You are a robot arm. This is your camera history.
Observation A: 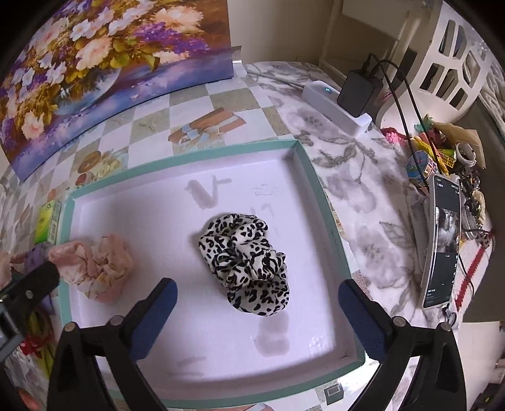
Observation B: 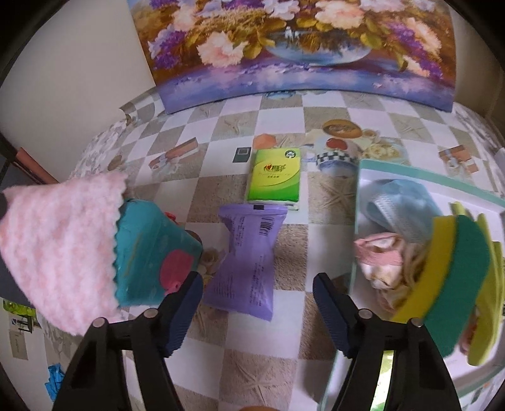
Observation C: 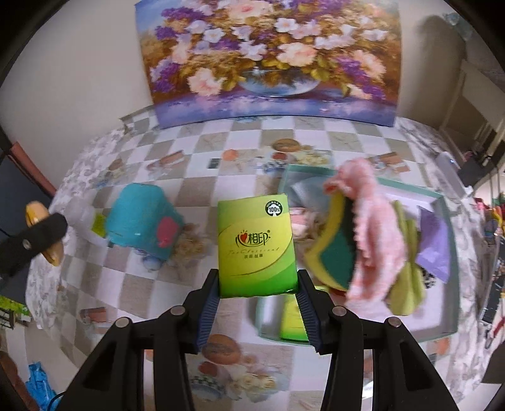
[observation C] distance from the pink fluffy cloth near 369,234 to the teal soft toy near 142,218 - 23.4 cm
